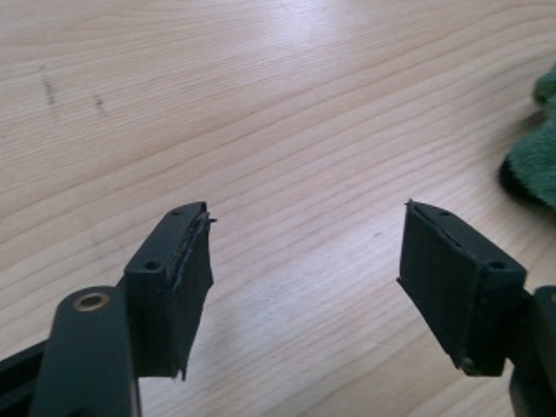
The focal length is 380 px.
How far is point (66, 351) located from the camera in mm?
55

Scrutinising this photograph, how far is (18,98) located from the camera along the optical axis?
181 mm

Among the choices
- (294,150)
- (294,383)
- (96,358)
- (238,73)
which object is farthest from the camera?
(238,73)

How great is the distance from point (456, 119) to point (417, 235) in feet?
0.41

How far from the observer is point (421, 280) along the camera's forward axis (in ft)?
0.30

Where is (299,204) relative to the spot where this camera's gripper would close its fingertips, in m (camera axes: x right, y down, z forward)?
(0.003, -0.009, 0.050)

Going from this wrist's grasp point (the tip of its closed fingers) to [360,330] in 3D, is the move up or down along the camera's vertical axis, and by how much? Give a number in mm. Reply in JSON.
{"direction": "down", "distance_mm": 38}

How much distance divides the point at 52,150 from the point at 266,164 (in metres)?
0.10

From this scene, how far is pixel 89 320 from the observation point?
6.1 cm

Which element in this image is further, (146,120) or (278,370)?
(146,120)

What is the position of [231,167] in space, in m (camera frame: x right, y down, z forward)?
(-0.021, -0.018, 0.170)

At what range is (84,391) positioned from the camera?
1.89 inches

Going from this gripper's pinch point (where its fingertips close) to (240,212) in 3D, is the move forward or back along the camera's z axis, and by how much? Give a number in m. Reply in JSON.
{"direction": "forward", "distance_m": 0.046}

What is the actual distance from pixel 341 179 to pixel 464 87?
0.09m

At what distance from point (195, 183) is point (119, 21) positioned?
119 millimetres

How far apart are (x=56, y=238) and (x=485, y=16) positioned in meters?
0.27

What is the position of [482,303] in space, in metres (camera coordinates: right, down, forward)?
(0.038, 0.018, 0.071)

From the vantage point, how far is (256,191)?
0.17 metres

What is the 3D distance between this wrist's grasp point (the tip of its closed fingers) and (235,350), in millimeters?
52

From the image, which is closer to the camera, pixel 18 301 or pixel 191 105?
pixel 18 301

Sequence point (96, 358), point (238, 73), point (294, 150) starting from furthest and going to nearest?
point (238, 73) → point (294, 150) → point (96, 358)

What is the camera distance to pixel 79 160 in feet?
0.55

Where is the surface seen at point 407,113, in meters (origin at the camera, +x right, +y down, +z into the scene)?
(0.065, -0.048, 0.192)

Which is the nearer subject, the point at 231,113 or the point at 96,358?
the point at 96,358

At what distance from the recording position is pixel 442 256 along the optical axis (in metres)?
0.08

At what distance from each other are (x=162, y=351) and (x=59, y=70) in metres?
0.18

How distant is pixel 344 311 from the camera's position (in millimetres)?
143
